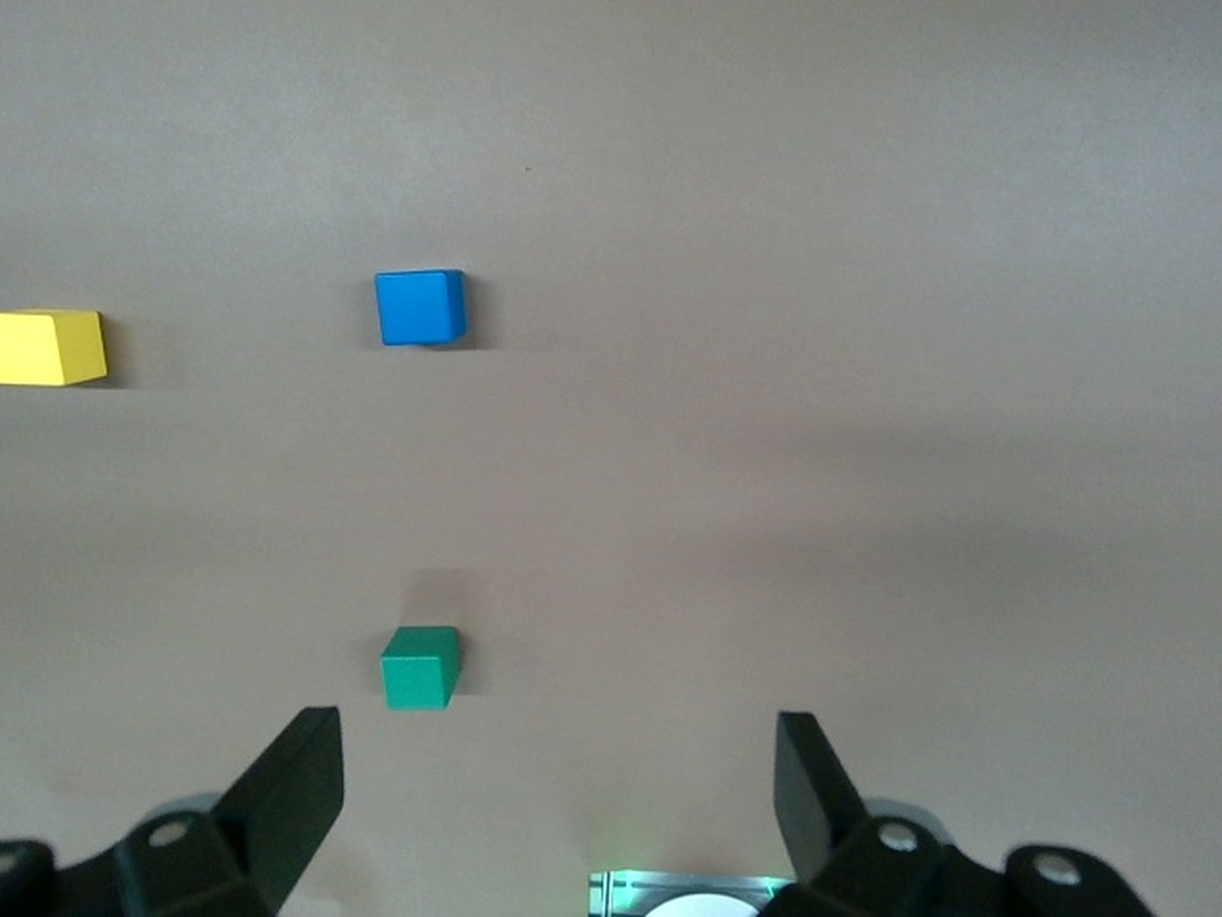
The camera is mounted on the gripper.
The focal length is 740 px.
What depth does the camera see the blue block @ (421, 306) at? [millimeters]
about 506 millimeters

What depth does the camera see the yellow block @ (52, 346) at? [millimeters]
about 517 millimeters

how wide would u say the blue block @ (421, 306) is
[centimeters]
about 6.1 centimeters

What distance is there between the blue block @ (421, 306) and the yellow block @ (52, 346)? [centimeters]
about 26.6 centimeters

